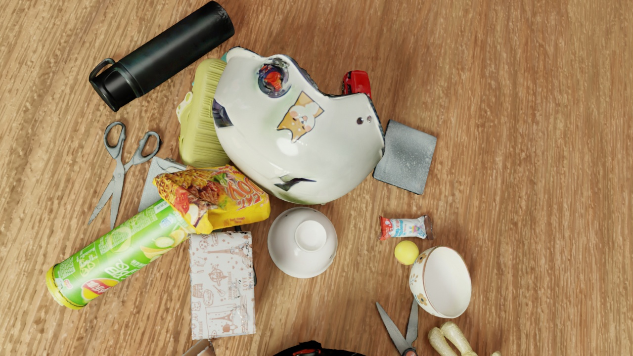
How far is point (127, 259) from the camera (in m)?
0.594
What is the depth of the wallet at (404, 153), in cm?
82.3
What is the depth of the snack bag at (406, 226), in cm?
78.1
